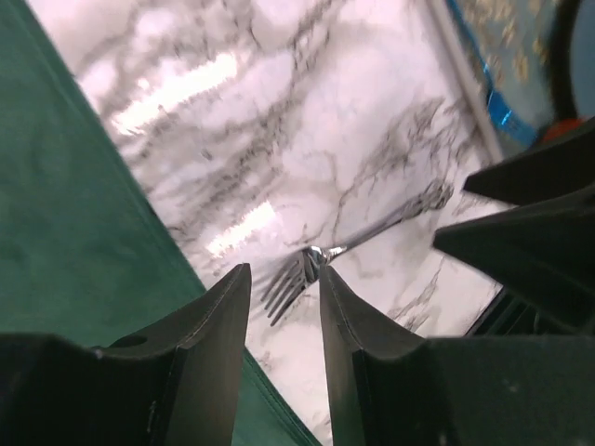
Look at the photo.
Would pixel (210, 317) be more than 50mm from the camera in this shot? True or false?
true
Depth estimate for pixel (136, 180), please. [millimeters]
about 192mm
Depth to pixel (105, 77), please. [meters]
about 0.180m
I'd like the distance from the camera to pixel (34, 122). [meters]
about 0.166m
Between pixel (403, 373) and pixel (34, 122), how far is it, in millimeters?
about 194mm
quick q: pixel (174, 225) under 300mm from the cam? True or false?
true
